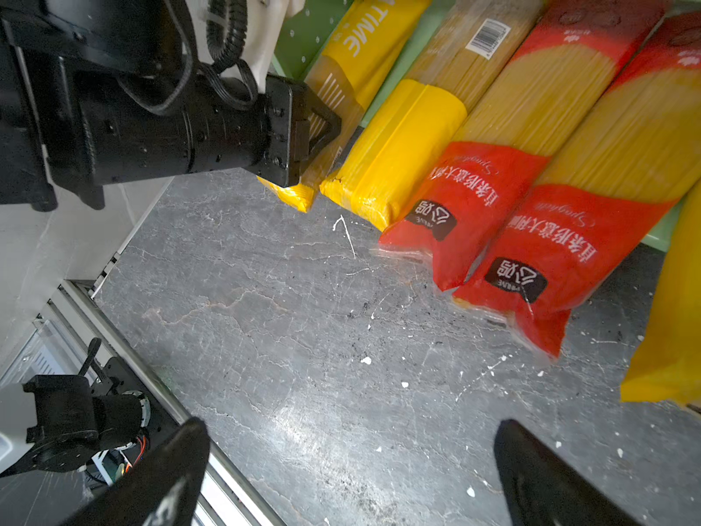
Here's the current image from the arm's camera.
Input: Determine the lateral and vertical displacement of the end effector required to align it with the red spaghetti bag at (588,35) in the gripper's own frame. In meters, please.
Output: It's 0.186 meters to the right and 0.135 meters up in the gripper's frame.
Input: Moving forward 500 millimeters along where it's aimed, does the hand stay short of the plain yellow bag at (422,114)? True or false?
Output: false
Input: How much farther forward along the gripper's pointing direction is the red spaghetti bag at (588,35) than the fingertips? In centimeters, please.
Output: About 22.9 centimeters along the axis.
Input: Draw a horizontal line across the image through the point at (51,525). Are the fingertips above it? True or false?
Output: True.
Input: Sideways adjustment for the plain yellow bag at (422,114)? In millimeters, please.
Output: Something like 56 millimeters to the right.
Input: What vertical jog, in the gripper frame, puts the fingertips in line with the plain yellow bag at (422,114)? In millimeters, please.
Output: In the gripper's frame, the vertical correction needed to align with the plain yellow bag at (422,114) is 82 millimeters up.
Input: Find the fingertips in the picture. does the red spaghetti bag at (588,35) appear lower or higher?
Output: The red spaghetti bag at (588,35) is higher in the picture.
